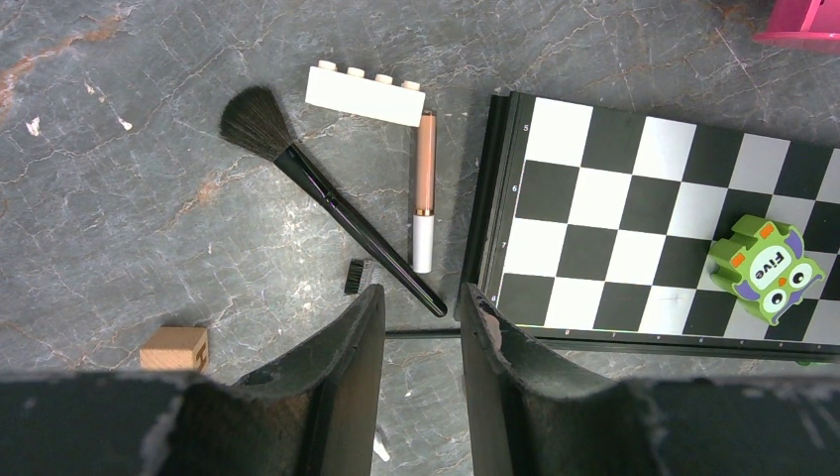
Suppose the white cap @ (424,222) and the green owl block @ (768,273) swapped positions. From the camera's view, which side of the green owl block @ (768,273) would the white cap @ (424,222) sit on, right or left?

right

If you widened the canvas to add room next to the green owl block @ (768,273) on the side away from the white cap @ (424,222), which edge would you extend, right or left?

right

